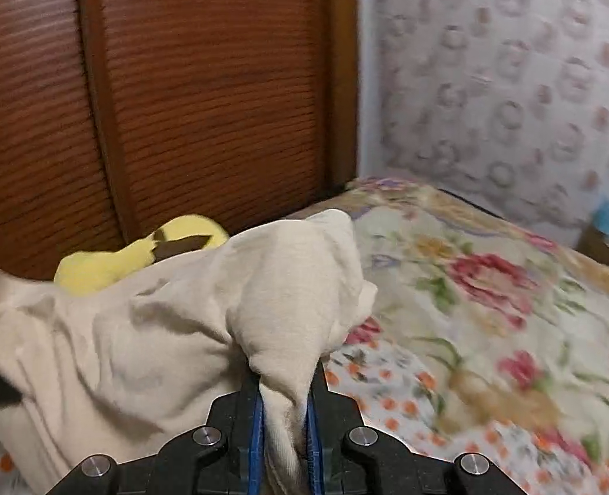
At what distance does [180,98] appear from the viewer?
827 mm

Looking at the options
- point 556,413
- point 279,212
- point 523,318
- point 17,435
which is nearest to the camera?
point 17,435

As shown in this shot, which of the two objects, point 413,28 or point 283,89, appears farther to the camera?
point 413,28

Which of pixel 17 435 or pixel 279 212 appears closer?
pixel 17 435

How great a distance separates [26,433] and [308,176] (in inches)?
49.71

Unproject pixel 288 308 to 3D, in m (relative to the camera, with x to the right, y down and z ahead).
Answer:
(-0.006, 0.024, 0.146)

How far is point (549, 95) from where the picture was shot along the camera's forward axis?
128.7 cm

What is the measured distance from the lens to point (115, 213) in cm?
83.8

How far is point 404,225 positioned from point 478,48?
3.593 ft

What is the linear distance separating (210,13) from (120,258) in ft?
2.19

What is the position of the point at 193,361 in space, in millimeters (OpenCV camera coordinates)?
(-49, 51, 153)

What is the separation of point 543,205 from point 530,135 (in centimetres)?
34.4

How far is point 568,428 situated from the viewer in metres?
0.48

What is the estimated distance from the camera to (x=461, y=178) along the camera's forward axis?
5.775 ft

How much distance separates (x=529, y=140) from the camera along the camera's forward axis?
1.45 meters

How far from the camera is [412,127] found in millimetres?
1846

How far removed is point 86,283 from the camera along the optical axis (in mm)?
512

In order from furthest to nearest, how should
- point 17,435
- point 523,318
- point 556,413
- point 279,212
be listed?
point 279,212
point 523,318
point 556,413
point 17,435

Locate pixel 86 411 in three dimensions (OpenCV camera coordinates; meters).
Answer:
(-0.116, 0.086, 0.155)

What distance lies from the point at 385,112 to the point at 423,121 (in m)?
0.23

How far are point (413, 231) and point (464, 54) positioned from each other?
1088 mm

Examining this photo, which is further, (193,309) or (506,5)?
(506,5)

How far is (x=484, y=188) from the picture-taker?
5.559 feet
